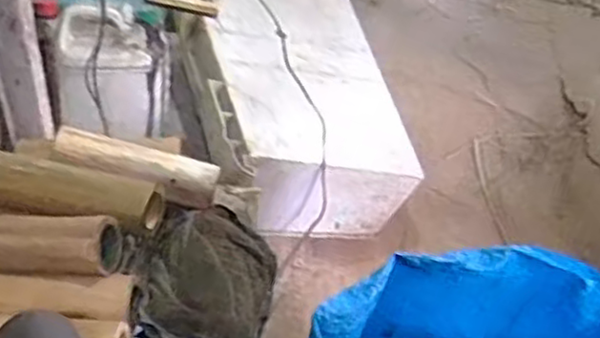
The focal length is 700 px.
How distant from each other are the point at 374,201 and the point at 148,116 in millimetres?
411

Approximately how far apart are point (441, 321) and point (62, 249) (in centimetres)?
39.3

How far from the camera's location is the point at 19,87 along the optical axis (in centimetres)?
78.7

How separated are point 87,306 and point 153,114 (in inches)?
20.28

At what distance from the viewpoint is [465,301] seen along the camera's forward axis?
728 millimetres

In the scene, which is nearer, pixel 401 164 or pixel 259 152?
pixel 259 152

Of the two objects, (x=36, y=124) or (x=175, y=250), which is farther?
(x=36, y=124)

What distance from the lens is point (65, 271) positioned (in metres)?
0.62

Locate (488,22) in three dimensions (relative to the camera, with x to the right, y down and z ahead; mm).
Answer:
(481, -372, 1770)

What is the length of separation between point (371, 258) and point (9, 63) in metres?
0.75

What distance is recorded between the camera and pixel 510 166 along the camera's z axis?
143.6 cm

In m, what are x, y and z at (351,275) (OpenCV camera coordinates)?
(0.094, 0.193, 1.280)

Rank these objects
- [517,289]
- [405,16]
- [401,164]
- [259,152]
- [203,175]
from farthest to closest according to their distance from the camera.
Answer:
[405,16]
[401,164]
[259,152]
[203,175]
[517,289]

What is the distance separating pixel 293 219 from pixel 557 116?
66.5 cm

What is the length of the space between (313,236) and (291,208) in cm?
13.3

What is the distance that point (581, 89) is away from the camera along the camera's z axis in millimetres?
1553

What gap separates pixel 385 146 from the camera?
3.979 ft

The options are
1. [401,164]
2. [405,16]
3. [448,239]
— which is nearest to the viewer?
[401,164]

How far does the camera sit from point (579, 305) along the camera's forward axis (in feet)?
2.24

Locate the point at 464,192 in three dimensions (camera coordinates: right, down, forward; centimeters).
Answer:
(32.7, 4.7, 139.4)

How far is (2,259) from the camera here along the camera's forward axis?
2.080 feet

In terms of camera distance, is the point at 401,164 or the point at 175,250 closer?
the point at 175,250

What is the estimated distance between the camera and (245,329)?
2.163 feet
